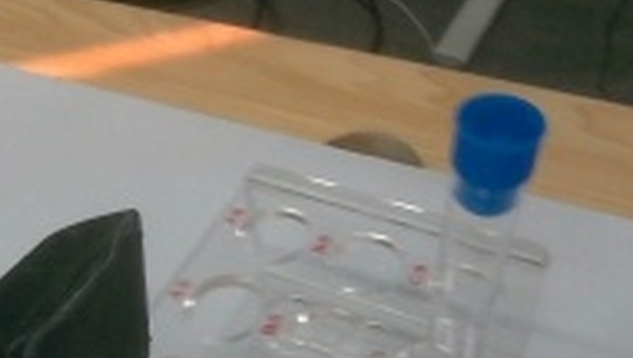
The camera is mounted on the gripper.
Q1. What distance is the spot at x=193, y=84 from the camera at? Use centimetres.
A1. Approx. 38.0 centimetres.

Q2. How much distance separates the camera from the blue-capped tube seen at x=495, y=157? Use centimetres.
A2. Approx. 12.6 centimetres.

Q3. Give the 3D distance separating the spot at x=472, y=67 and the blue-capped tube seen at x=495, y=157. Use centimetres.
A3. Approx. 133.8 centimetres.

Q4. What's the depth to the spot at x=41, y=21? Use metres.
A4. Approx. 0.435 metres.

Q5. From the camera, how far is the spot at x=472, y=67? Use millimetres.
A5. Approx. 1417 millimetres.

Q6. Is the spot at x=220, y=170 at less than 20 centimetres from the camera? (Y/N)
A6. N.

